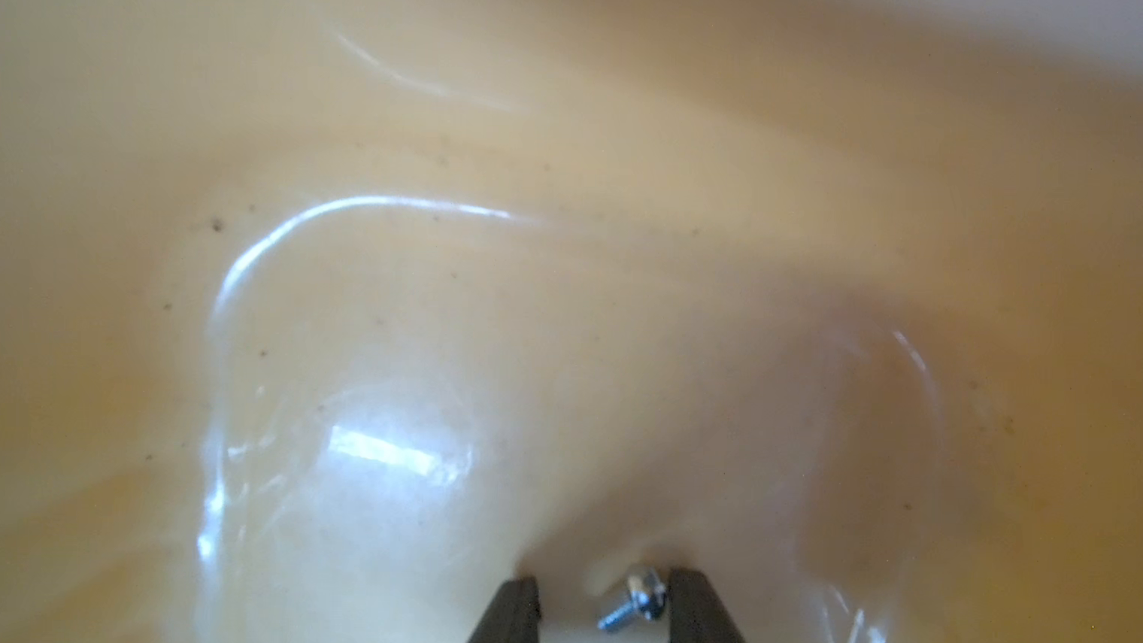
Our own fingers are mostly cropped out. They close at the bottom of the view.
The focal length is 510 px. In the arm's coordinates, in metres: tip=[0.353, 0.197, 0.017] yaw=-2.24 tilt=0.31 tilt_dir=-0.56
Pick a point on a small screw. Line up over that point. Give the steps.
Small screw: pixel (634, 602)
Spot straight below the gripper: (602, 587)
Offset right in the image ≈ 0.006 m
Offset up in the image ≈ -0.001 m
Image right, in the arm's axes = (cos(yaw), sin(yaw)) = (cos(-2.24), sin(-2.24)) = (-0.620, -0.784)
Image up, in the arm's axes = (-sin(yaw), cos(yaw)) = (0.784, -0.620)
Move = offset right × image right + offset up × image up = 0.006 × (-0.620, -0.784) + (-0.001) × (0.784, -0.620) = (-0.005, -0.004) m
Target = tip + move = (0.353, 0.197) + (-0.005, -0.004) = (0.348, 0.193) m
Length of the move = √((-0.005)² + (-0.004)²) = 0.006 m
Already lined up (within 0.02 m)? 0.006 < 0.02, so yes
